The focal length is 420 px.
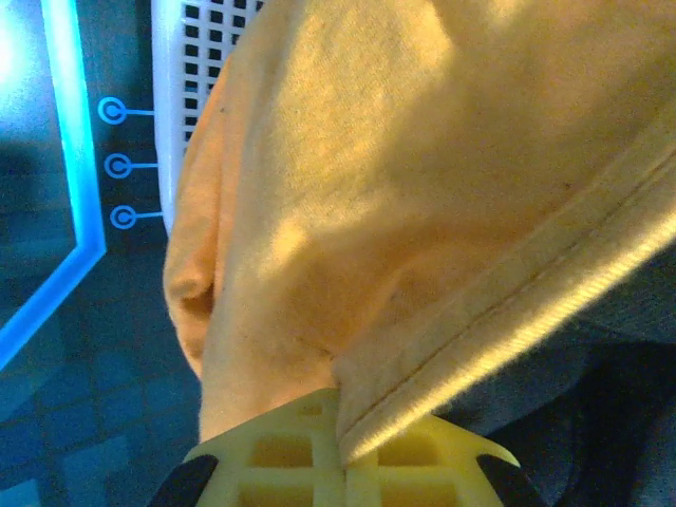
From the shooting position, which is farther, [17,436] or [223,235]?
[17,436]

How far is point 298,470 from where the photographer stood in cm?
6.1

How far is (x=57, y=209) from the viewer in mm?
270

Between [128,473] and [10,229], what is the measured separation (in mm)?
224

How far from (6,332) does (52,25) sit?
0.639 ft

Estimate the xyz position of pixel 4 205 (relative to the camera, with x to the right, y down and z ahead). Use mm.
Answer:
(-206, -32, 251)

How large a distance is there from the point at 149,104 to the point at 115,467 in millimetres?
293

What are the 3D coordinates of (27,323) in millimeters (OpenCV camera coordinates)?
(-210, 44, 275)

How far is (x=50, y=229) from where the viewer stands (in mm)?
270

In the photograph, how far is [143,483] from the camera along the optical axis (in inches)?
14.20

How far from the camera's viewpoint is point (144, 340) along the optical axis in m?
0.330

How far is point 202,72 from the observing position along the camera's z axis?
0.847 ft

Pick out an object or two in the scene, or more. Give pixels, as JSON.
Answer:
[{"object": "orange-yellow t-shirt", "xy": [401, 190]}]

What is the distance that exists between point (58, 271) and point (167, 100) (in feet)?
0.456

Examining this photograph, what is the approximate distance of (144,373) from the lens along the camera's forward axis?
337 mm

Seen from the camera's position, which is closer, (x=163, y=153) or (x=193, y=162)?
(x=193, y=162)

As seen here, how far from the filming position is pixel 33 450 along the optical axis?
0.976 feet

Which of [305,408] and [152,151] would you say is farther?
[152,151]
